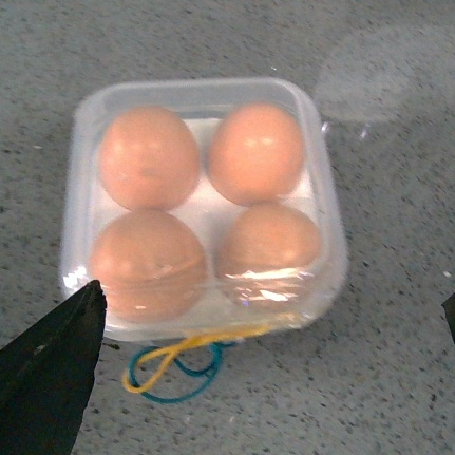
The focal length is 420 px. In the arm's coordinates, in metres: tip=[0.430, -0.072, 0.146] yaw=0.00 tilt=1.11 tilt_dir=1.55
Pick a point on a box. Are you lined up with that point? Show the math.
Box: pixel (95, 214)
Going straight down, the gripper lands at: (244, 378)
Error right in the picture ≈ -0.056 m
Error up in the picture ≈ 0.039 m
Picture right, in the arm's axes = (cos(yaw), sin(yaw)) = (cos(0.00), sin(0.00)) = (1.000, 0.000)
Picture up, in the arm's axes = (-sin(yaw), cos(yaw)) = (0.000, 1.000)
Move = error right * picture right + error up * picture up = -0.056 * (1.000, 0.000) + 0.039 * (0.000, 1.000) = (-0.056, 0.039) m
New position = tip + move = (0.430, -0.072) + (-0.056, 0.039) = (0.374, -0.033) m
Length of the move = sqrt((-0.056)^2 + 0.039^2) = 0.068 m
Lined up (within 0.02 m)? 0.068 >= 0.02, so no
